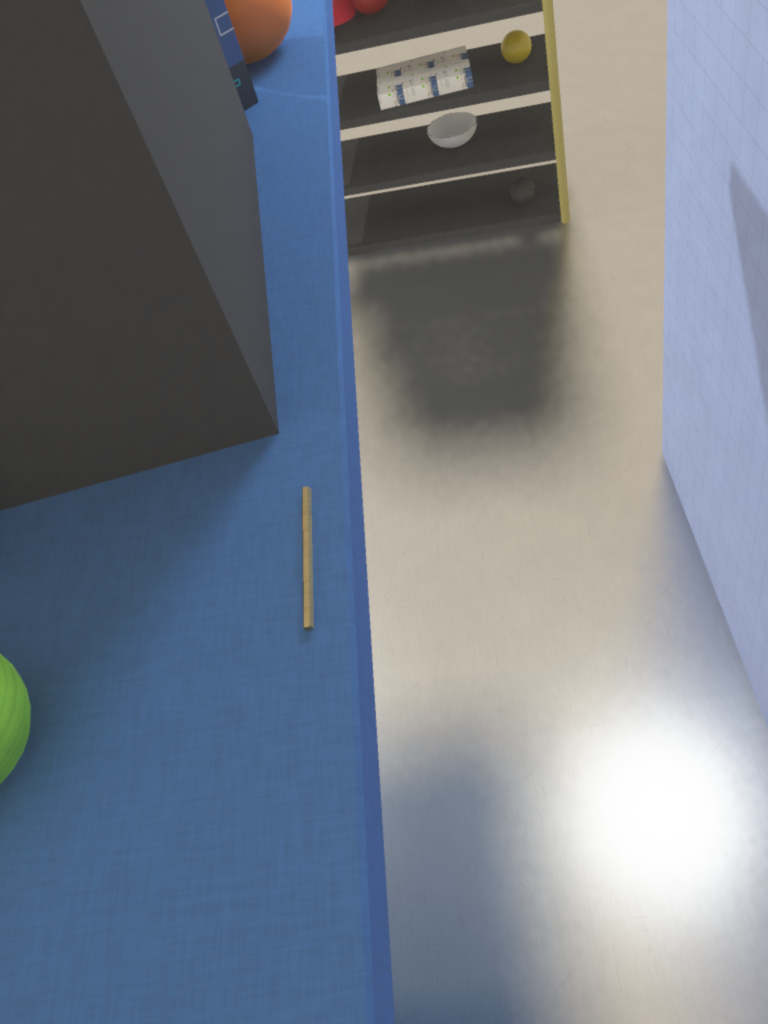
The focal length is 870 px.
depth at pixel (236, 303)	0.370 m
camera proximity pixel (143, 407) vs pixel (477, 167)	pixel (143, 407)
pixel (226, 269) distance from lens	0.368 m
